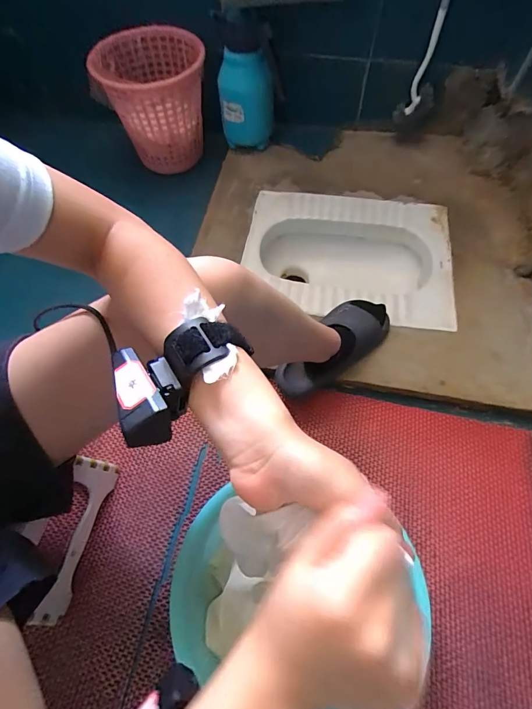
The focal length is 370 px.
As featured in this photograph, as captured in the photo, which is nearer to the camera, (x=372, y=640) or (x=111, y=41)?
(x=372, y=640)

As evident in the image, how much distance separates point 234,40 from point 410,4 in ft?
1.330

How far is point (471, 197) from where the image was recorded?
38.69 inches

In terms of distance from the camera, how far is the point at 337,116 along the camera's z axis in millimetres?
1079

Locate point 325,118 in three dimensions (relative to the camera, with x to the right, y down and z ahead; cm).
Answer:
(17.6, -69.7, 108.2)

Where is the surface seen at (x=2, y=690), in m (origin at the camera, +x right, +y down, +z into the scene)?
(-0.215, 0.273, 0.298)

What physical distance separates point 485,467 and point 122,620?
2.220ft

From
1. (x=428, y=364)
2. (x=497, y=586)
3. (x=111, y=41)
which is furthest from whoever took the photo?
(x=111, y=41)

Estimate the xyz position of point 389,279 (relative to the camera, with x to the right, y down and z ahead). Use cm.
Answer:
(32.3, -19.6, 96.2)

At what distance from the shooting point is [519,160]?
0.916 metres

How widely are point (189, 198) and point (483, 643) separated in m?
1.150

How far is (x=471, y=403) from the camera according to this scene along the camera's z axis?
71.8 centimetres

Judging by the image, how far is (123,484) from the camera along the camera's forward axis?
0.676 meters

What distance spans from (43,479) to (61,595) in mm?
241

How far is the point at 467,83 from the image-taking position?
922 millimetres

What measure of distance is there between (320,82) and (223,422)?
43.18 inches

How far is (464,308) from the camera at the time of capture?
0.835 m

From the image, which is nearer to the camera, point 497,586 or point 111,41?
point 497,586

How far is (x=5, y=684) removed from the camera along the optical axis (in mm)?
304

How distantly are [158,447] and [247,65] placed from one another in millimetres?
891

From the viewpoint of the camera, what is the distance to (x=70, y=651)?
556mm

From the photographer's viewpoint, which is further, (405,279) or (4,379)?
(405,279)

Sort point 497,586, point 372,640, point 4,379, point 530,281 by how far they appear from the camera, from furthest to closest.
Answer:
point 530,281 → point 497,586 → point 4,379 → point 372,640
